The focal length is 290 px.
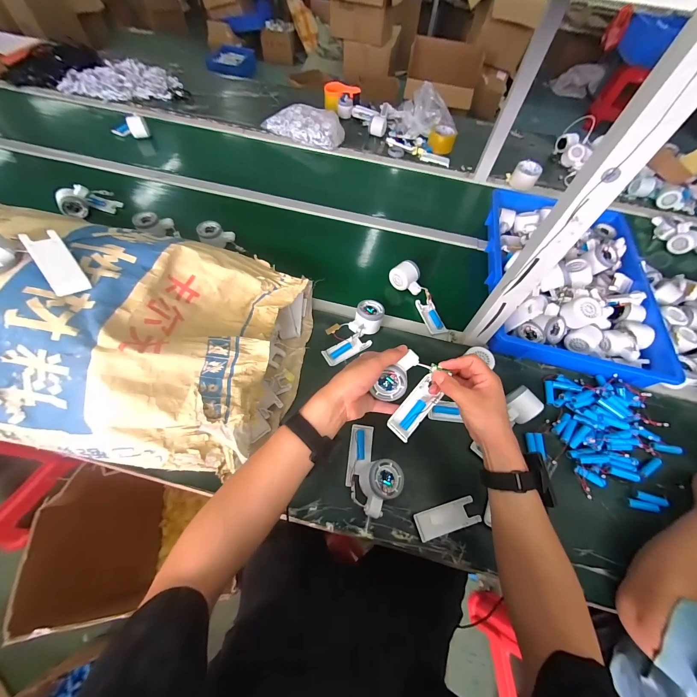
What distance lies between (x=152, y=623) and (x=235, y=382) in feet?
0.875

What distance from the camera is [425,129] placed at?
119.5cm

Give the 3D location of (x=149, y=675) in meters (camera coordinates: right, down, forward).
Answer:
(-0.140, 0.230, 0.206)

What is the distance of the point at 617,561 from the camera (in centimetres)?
47.5

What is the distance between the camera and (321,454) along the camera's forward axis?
0.368 meters

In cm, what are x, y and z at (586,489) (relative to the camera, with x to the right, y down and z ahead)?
(42.6, 25.2, 52.5)

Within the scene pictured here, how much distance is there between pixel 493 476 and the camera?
0.402 metres

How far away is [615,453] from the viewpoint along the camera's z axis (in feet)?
1.804

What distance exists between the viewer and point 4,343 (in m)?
0.380

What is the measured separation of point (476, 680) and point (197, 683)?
4.092ft

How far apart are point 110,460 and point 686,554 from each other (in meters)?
0.819

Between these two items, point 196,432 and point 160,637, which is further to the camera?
point 196,432

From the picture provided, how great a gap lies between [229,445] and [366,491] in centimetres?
23.0

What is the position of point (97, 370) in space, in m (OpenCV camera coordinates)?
(-0.314, 0.027, 0.366)

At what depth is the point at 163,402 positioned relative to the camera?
1.310 ft

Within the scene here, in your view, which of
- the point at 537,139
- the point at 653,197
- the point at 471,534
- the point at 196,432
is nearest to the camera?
the point at 196,432

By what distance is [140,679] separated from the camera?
20.4 cm

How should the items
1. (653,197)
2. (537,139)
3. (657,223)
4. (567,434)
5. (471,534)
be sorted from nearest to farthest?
(471,534) → (567,434) → (657,223) → (653,197) → (537,139)

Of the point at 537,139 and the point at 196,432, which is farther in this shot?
the point at 537,139

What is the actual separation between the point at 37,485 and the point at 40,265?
1.194 m

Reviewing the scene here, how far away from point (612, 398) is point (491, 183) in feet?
2.711

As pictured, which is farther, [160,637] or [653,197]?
[653,197]

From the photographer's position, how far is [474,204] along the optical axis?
1.097m
